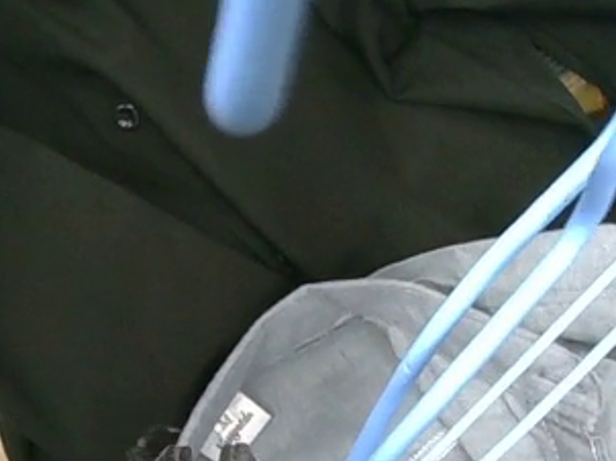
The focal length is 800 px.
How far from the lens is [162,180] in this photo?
365 millimetres

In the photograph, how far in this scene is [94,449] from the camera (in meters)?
0.336

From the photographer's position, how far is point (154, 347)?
341 mm

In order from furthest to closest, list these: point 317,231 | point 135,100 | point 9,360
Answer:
1. point 317,231
2. point 135,100
3. point 9,360

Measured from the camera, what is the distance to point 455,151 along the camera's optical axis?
0.401 m

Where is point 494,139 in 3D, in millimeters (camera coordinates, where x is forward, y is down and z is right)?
(403, -43, 90)

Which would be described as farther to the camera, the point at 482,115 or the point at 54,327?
the point at 482,115

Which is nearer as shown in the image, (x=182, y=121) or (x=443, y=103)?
(x=182, y=121)

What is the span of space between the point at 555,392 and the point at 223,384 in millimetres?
140

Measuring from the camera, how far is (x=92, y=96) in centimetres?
35.7

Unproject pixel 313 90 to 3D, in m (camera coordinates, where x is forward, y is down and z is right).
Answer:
(0.394, -0.066, 0.002)

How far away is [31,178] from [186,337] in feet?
0.307

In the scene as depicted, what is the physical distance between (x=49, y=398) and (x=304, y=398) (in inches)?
4.72

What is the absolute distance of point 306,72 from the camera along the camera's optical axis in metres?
0.396

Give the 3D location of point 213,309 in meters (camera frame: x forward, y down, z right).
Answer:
(0.349, 0.035, -0.042)

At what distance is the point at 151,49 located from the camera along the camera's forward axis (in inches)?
14.09

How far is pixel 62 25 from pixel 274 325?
15.9cm

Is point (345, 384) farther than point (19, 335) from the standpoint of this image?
Yes

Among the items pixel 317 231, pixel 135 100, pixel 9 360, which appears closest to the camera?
pixel 9 360

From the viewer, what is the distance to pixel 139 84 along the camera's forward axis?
0.351 metres

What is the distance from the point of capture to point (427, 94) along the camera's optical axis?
1.319 ft

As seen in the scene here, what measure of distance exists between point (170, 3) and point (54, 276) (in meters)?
0.135

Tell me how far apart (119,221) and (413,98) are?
15.9 centimetres
